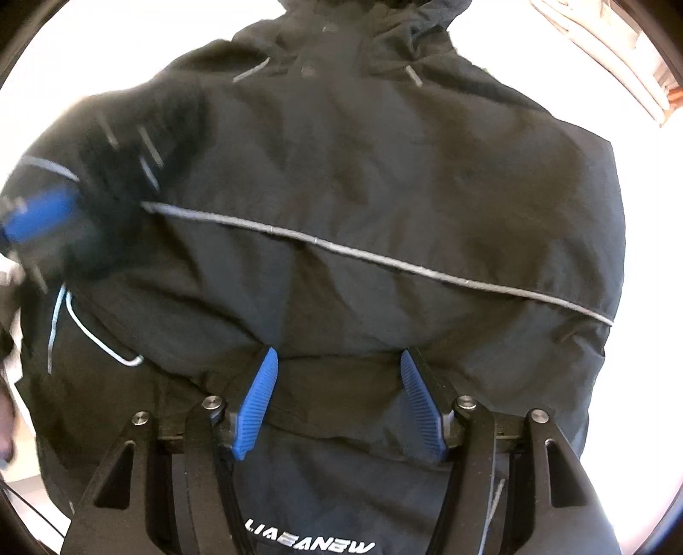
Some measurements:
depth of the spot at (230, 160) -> ~12.2 cm.
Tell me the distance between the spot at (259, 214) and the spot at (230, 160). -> ~3.7 cm.
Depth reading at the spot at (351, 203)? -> ~13.1 cm.
